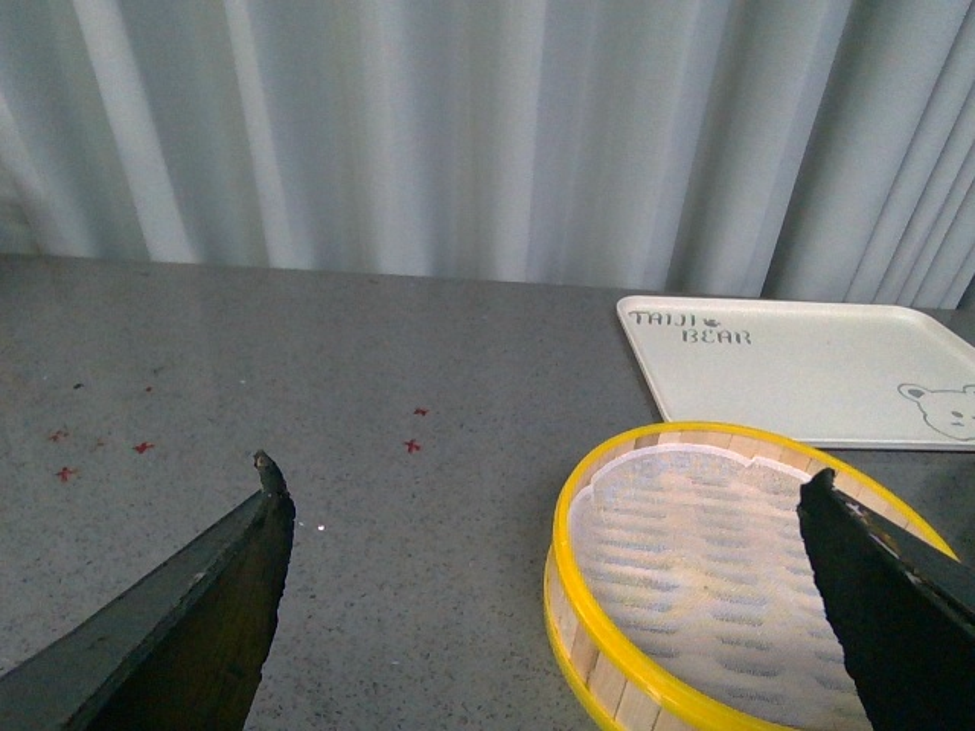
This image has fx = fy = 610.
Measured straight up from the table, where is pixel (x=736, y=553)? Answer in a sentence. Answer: Pixel (x=736, y=553) is 0.023m above the table.
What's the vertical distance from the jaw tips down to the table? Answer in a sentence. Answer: The fingertips are 0.232m off the table.
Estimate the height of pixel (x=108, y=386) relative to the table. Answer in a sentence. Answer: Measured up from the table, pixel (x=108, y=386) is at 0.000m.
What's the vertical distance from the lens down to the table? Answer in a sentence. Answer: The lens's height over the table is 0.301m.
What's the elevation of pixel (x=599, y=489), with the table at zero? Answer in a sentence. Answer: Pixel (x=599, y=489) is 0.036m above the table.
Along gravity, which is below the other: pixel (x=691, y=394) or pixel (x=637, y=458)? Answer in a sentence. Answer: Of pixel (x=691, y=394) and pixel (x=637, y=458), pixel (x=691, y=394) is lower.
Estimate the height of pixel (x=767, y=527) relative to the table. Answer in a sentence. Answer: Relative to the table, the height of pixel (x=767, y=527) is 0.024m.
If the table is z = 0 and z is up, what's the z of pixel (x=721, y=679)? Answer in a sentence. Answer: Measured up from the table, pixel (x=721, y=679) is at 0.016m.
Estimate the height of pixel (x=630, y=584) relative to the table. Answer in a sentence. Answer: Measured up from the table, pixel (x=630, y=584) is at 0.020m.
